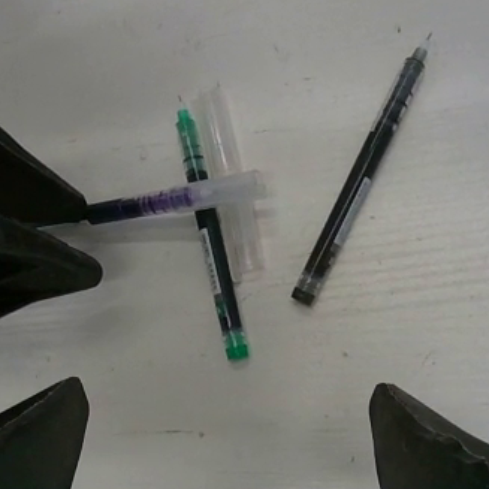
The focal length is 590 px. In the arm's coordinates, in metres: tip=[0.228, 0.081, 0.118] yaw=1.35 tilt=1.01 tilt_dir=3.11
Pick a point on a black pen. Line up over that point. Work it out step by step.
Black pen: at (356, 189)
Going straight down, the gripper lands at: (306, 393)
Gap right in the image ≈ 0.023 m
Gap up in the image ≈ 0.084 m
Image right, in the arm's axes = (cos(yaw), sin(yaw)) = (cos(1.35), sin(1.35)) = (0.219, 0.976)
Image up, in the arm's axes = (-sin(yaw), cos(yaw)) = (-0.976, 0.219)
Move = gap right × image right + gap up × image up = 0.023 × (0.219, 0.976) + 0.084 × (-0.976, 0.219) = (-0.077, 0.041) m
Target = tip + move = (0.228, 0.081) + (-0.077, 0.041) = (0.151, 0.122) m
Length of the move = √((-0.077)² + 0.041²) = 0.087 m
Already lined up (within 0.02 m)? 0.087 ≥ 0.02, so no
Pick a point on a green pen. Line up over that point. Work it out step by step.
Green pen: at (210, 225)
Going straight down, the gripper lands at: (306, 393)
Gap right in the image ≈ -0.041 m
Gap up in the image ≈ 0.073 m
Image right, in the arm's axes = (cos(yaw), sin(yaw)) = (cos(1.35), sin(1.35)) = (0.219, 0.976)
Image up, in the arm's axes = (-sin(yaw), cos(yaw)) = (-0.976, 0.219)
Move = gap right × image right + gap up × image up = -0.041 × (0.219, 0.976) + 0.073 × (-0.976, 0.219) = (-0.080, -0.024) m
Target = tip + move = (0.228, 0.081) + (-0.080, -0.024) = (0.148, 0.057) m
Length of the move = √((-0.080)² + (-0.024)²) = 0.084 m
Already lined up (within 0.02 m)? 0.084 ≥ 0.02, so no
